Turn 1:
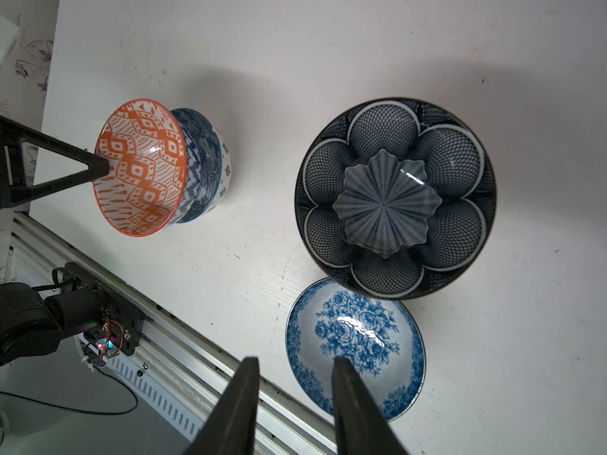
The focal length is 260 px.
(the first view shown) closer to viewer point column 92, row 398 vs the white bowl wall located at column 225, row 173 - The white bowl wall located at column 225, row 173
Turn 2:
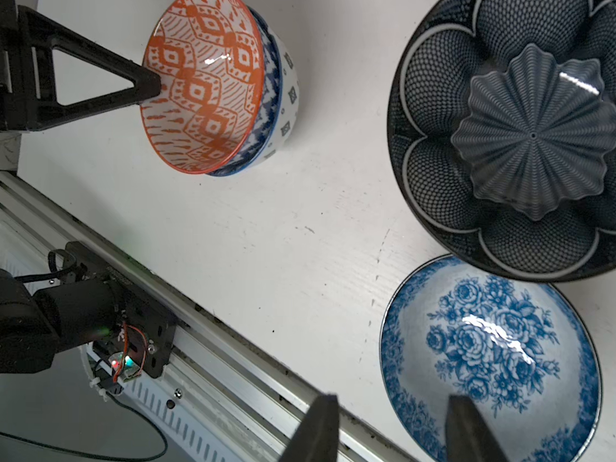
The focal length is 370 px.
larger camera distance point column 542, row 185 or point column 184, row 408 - Point column 184, row 408
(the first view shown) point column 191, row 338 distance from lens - 34.1 centimetres
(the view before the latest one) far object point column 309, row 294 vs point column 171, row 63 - Point column 171, row 63
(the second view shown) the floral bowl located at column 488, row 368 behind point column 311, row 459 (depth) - 15.0 centimetres
